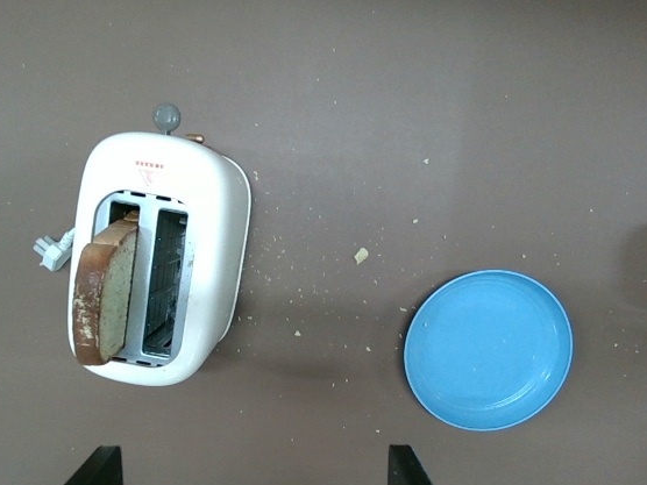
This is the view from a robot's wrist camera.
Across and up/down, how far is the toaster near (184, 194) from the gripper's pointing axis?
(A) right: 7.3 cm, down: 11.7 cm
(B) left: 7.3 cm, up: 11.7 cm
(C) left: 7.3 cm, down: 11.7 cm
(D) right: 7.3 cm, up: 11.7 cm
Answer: (B) left: 7.3 cm, up: 11.7 cm
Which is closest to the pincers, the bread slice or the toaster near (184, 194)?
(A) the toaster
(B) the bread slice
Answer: (B) the bread slice
